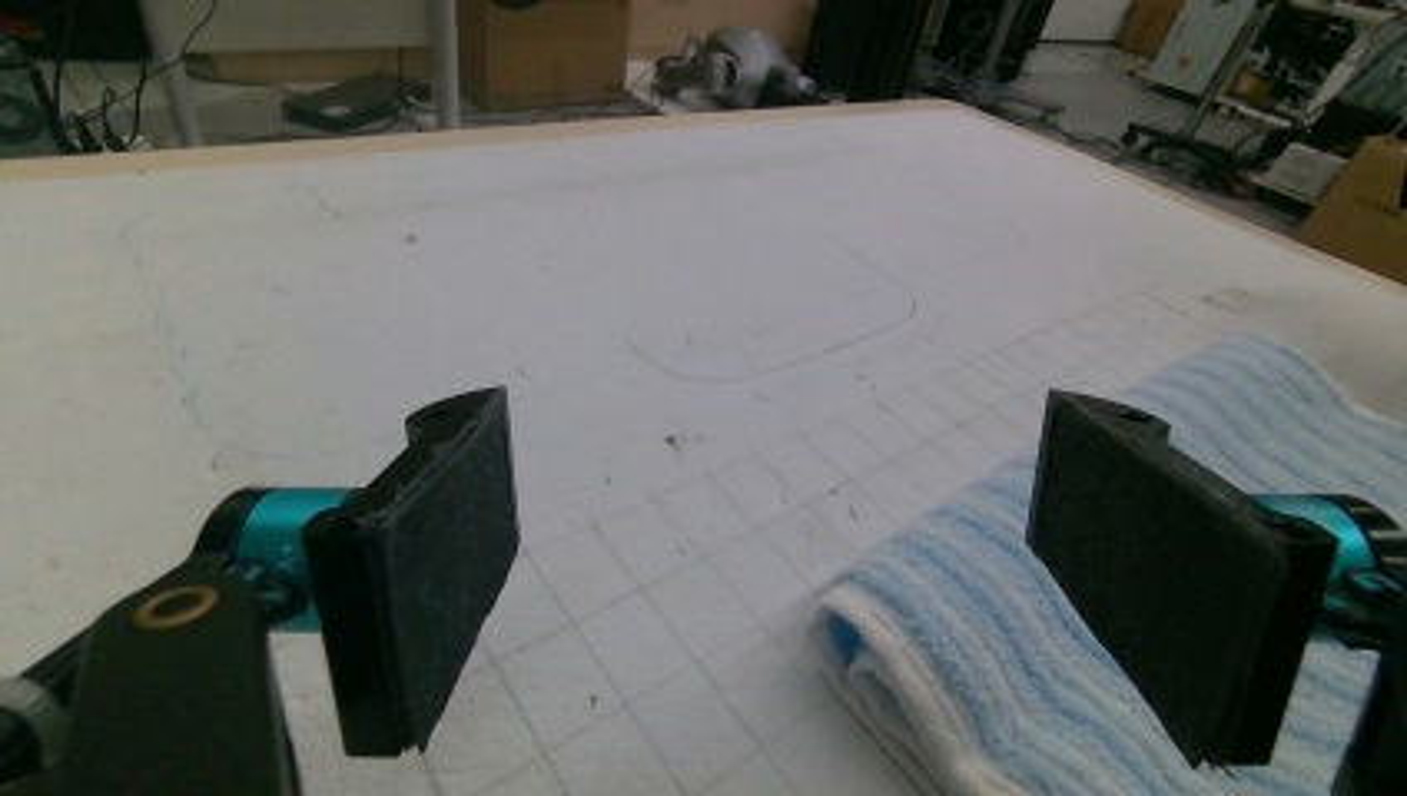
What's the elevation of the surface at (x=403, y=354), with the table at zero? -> Its height is 0.0 centimeters.
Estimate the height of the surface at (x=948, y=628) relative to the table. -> Its height is 1.6 centimeters.
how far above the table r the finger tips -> The tips are 7.7 centimeters up.
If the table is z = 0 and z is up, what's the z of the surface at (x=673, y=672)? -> Its height is 0.0 centimeters.
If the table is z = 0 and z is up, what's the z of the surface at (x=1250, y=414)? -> Its height is 1.8 centimeters.
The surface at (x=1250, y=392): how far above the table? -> Its height is 2.3 centimeters.
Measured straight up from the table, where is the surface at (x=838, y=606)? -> It's 1.7 centimeters up.
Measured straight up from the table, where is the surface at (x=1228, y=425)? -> It's 1.7 centimeters up.
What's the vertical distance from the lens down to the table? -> It's 15.1 centimeters up.
